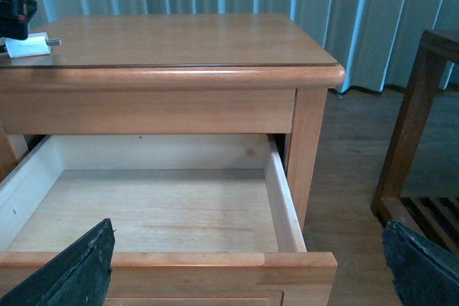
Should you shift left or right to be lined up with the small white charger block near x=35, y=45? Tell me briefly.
Measured against the claw, the small white charger block near x=35, y=45 lies left.
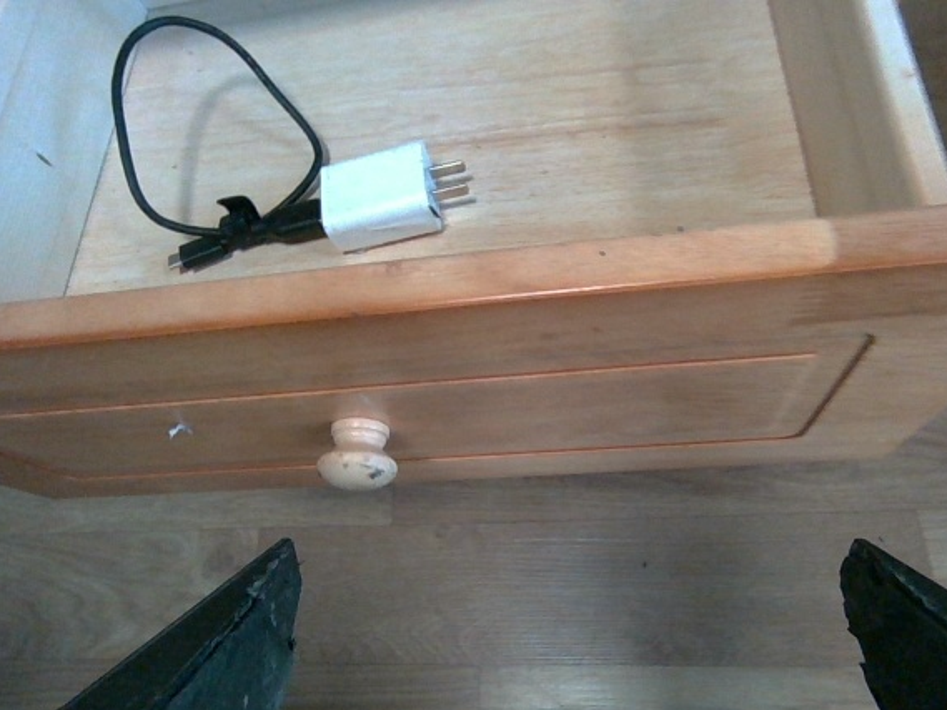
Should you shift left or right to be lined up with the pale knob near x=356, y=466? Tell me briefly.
Measured against the claw, the pale knob near x=356, y=466 lies left.
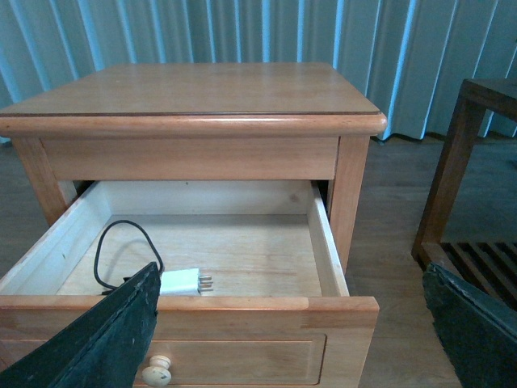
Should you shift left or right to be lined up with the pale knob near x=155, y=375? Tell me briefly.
Measured against the claw, the pale knob near x=155, y=375 lies left.
